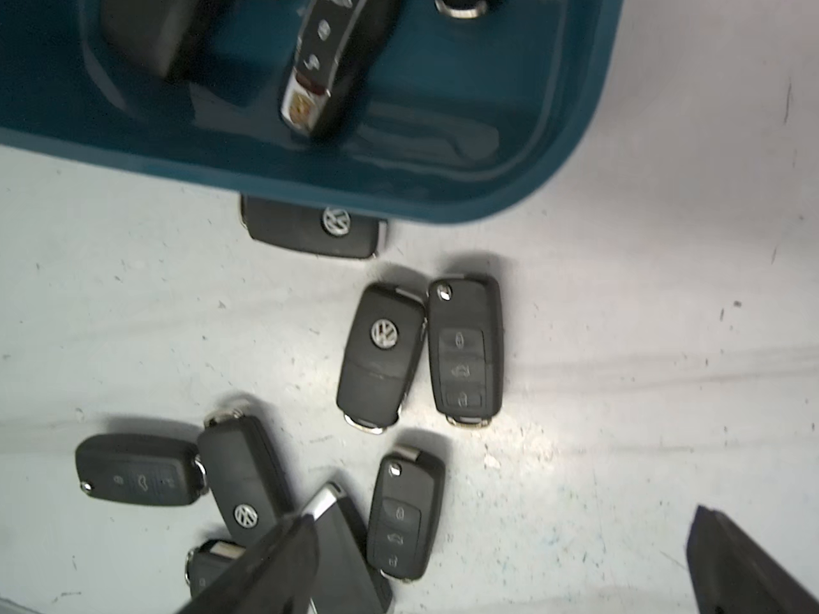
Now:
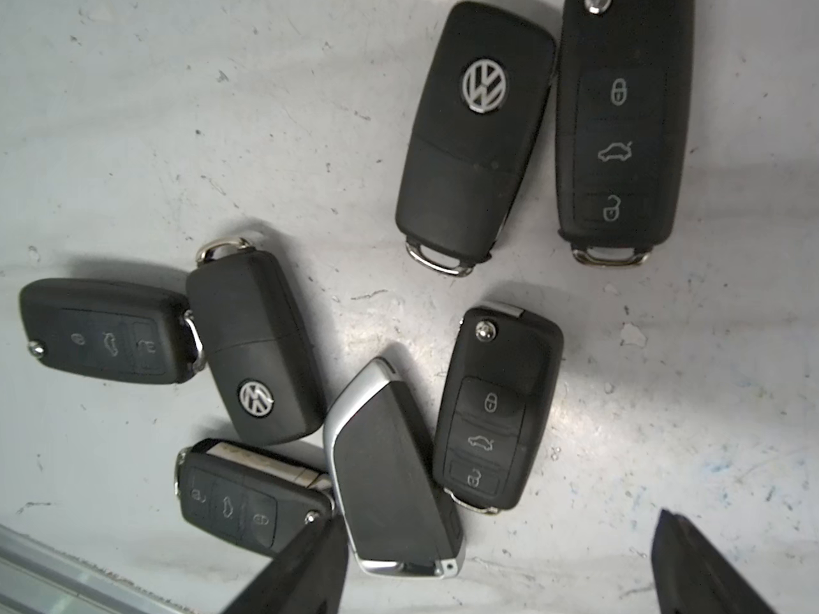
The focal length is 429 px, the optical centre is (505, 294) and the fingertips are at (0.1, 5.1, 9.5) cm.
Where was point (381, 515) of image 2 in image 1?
[333, 589]
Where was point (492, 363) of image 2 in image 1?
[400, 489]
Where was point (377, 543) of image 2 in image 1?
[331, 608]
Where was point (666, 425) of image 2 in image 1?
[517, 517]
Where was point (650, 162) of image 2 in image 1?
[480, 377]
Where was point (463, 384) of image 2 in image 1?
[382, 502]
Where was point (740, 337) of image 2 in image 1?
[555, 462]
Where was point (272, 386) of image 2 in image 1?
[257, 507]
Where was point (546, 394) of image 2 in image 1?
[437, 504]
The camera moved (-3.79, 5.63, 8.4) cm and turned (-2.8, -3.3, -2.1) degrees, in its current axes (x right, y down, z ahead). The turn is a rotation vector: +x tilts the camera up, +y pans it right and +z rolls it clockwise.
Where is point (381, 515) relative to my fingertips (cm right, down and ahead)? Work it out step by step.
Same point in image 1: (333, 589)
Lens distortion: small, but non-square pixels can throw off triangulation
Depth by eye ≈ 14.8 cm
Right of the camera ≈ -4.3 cm
Down from the camera ≈ 7.1 cm
From the fingertips = (right, down, depth) - fingertips = (-4.3, 7.1, 14.8) - (0.1, 5.1, 9.5) = (-4.4, 2.0, 5.3) cm
Between the fingers? no
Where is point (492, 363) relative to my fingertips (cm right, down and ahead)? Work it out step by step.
Same point in image 1: (400, 489)
Lens distortion: small, but non-square pixels can throw off triangulation
Depth by eye ≈ 12.8 cm
Right of the camera ≈ -0.4 cm
Down from the camera ≈ 1.9 cm
From the fingertips = (right, down, depth) - fingertips = (-0.4, 1.9, 12.8) - (0.1, 5.1, 9.5) = (-0.5, -3.2, 3.3) cm
Between the fingers? no
